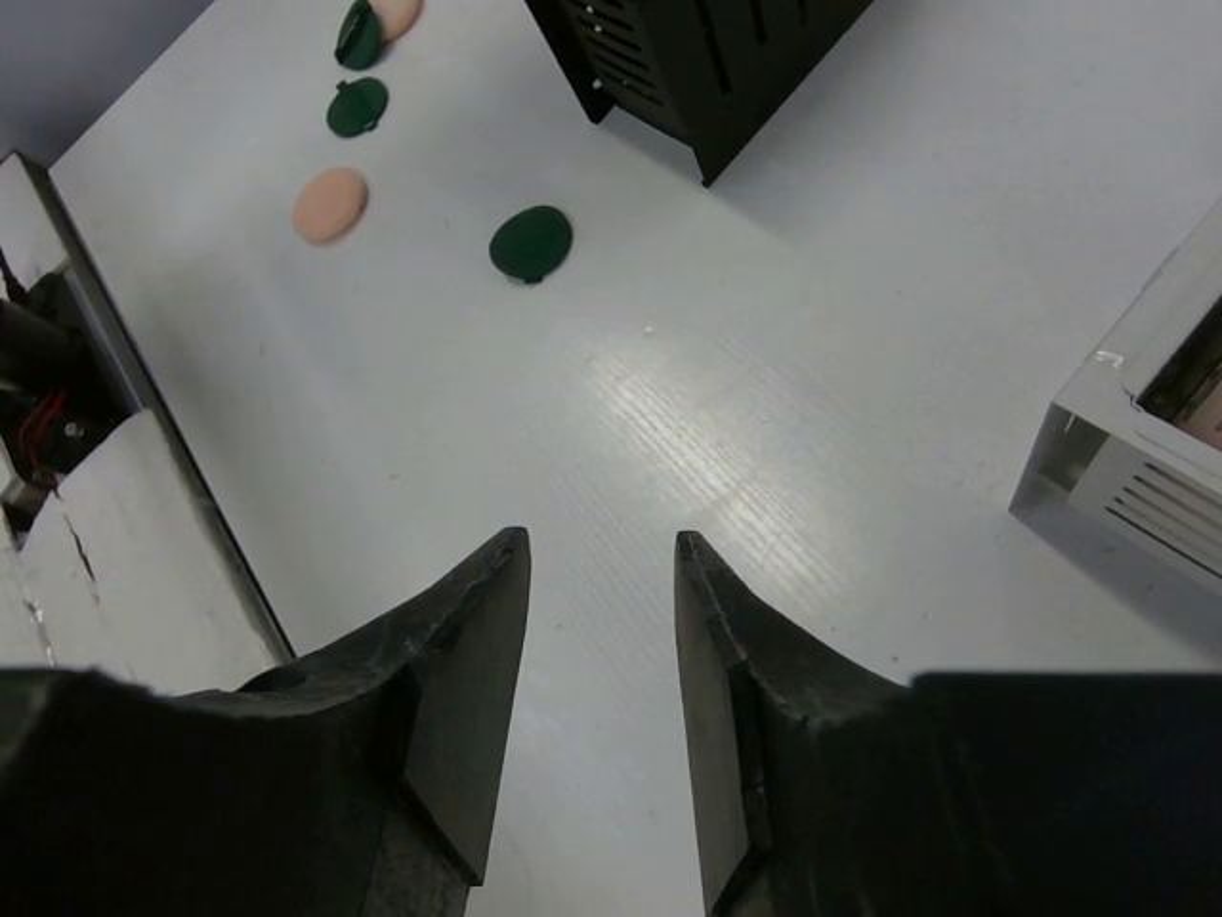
Prompt: In pixel coordinates, is x of the puff minus x of the green compact negative or positive?
Response: Negative

Prompt: If the puff shifted slightly right in the frame, would the horizontal distance between the puff and the green compact shrink?
Response: Yes

